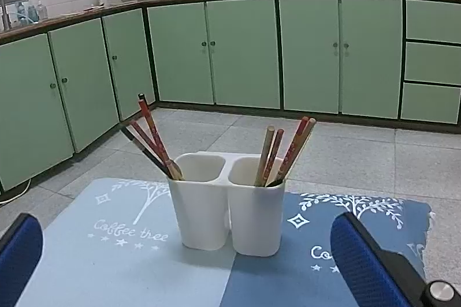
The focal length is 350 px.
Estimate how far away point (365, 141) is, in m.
1.737
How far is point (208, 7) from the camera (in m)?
2.143
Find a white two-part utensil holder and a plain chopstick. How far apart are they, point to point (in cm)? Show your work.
White two-part utensil holder: at (216, 183), depth ≈ 42.1 cm
Plain chopstick: at (258, 178), depth ≈ 39.3 cm
Gap across the image ≈ 4.7 cm
Depth gap = 42.1 - 39.3 = 2.8 cm
Straight-line distance = √(gap across the image² + depth gap²) = √(4.7² + 2.8²) = 5.5 cm
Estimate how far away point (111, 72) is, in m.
2.151
